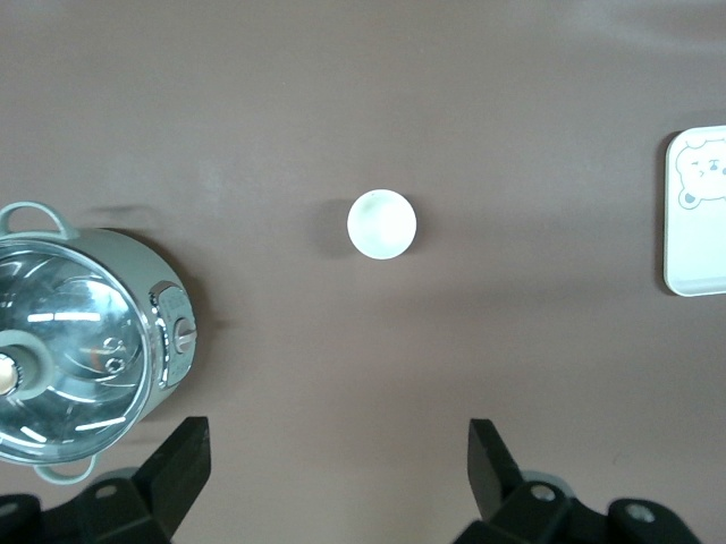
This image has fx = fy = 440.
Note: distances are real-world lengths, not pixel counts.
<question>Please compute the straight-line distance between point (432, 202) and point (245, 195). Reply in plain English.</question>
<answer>As the crow flies, point (432, 202) to point (245, 195) is 24.1 centimeters.</answer>
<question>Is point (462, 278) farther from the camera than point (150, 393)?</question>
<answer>Yes</answer>
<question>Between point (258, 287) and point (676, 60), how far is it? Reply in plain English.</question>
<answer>The straight-line distance between point (676, 60) and point (258, 287) is 61.1 centimeters.</answer>
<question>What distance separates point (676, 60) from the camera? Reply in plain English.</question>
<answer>From the viewpoint of this photo, point (676, 60) is 55.5 centimeters away.</answer>
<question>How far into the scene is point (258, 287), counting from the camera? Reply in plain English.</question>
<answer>The distance from the camera to point (258, 287) is 57.8 centimeters.</answer>
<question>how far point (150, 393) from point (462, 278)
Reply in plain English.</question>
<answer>The distance separating point (150, 393) and point (462, 278) is roughly 39.7 centimeters.</answer>
